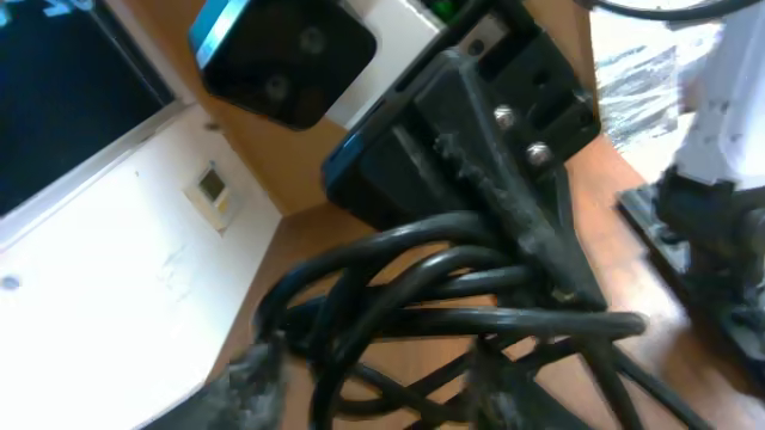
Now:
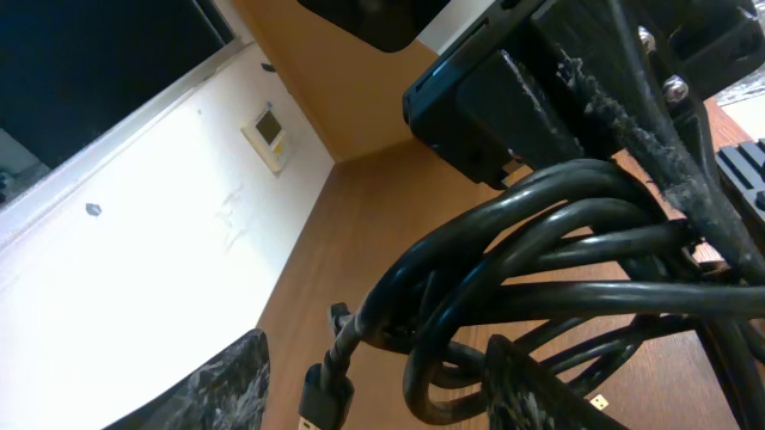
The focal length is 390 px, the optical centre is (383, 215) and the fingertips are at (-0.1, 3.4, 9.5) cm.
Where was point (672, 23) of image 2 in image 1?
[526, 103]
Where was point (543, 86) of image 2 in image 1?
[430, 156]
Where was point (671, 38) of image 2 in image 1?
[530, 114]
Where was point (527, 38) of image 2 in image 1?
[413, 117]
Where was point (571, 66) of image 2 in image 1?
[444, 140]
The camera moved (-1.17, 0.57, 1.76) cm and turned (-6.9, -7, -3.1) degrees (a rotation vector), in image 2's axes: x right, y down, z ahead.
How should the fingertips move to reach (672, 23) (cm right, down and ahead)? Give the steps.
In image 1: (526, 103)
Lens distortion: small
Without the rotation = (526, 103) rotated by (6.9, 7, 3.1) degrees = (599, 52)
Shift in x = 599 - 672 = -73 px
Pixels from centre = 599 - 383 = 216 px
Depth = (focal length * move right - pixels from centre * move ahead) / shift = (390 * (-1.17) - 216 * 1.76) / (-73) = (-456.3 - 380.16) / (-73) = -836.46 / (-73) = 11.5 cm
Right of the camera: about 8.7 cm
Down from the camera: about -5.8 cm
From the fingertips = (right, down, depth) - fingertips = (8.7, -5.8, 11.5) - (-0.1, 3.4, 9.5) = (8.8, -9.2, 2.0) cm
Between the fingers? no
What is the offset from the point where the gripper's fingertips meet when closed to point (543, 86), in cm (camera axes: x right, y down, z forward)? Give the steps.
In image 1: (430, 156)
Lens distortion: small
Without the rotation = (430, 156) rotated by (6.9, 7, 3.1) degrees = (486, 109)
Shift in x = 486 - 543 = -57 px
Pixels from centre = 486 - 383 = 103 px
Depth = (focal length * move right - pixels from centre * move ahead) / shift = (390 * (-1.17) - 103 * 1.76) / (-57) = (-456.3 - 181.28) / (-57) = -637.58 / (-57) = 11.2 cm
Right of the camera = (x - centre x) * depth / focal length = (543 - 383) * 11.2 / 390 = 4.6 cm
Down from the camera = (y - centre y) * depth / focal length = (86 - 215) * 11.2 / 390 = -3.7 cm
From the fingertips = (right, down, depth) - fingertips = (4.6, -3.7, 11.2) - (-0.1, 3.4, 9.5) = (4.7, -7.1, 1.7) cm
Between the fingers? no
